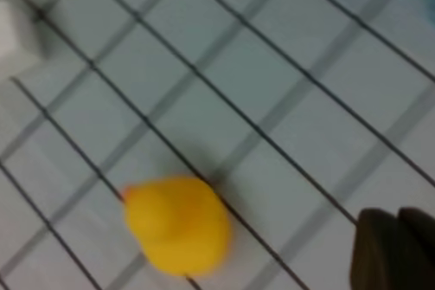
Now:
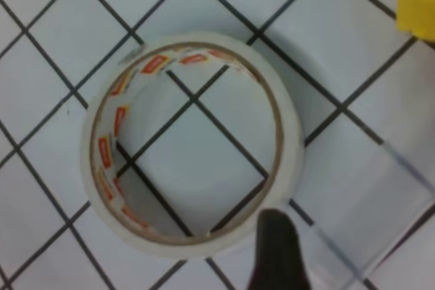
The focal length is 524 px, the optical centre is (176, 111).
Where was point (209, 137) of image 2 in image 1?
out of view
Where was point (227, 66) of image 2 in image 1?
out of view
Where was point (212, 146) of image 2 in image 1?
out of view
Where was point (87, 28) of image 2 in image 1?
out of view
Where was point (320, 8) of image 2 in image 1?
out of view
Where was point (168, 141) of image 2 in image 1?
out of view
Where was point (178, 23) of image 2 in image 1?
out of view
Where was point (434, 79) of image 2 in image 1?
out of view
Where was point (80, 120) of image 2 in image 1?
out of view
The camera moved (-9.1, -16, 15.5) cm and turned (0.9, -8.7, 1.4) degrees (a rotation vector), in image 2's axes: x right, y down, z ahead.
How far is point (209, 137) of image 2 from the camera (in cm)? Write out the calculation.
Match in image 1: out of view, so can't triangulate
Estimated depth ≈ 22.4 cm
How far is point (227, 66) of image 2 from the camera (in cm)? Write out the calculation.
Match in image 1: out of view, so can't triangulate
Estimated depth ≈ 22.8 cm
